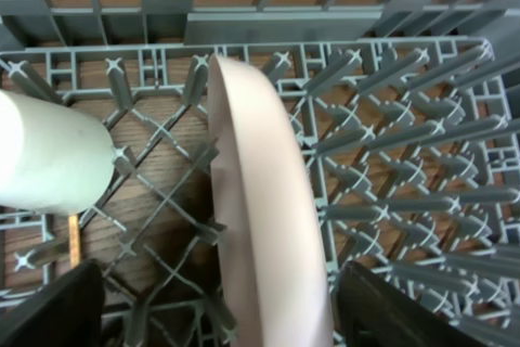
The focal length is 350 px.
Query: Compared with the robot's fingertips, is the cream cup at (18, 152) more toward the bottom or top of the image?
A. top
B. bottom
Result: A
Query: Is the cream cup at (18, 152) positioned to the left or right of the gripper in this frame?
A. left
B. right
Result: A
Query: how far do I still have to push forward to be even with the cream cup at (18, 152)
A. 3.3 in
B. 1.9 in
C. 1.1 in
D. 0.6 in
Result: A
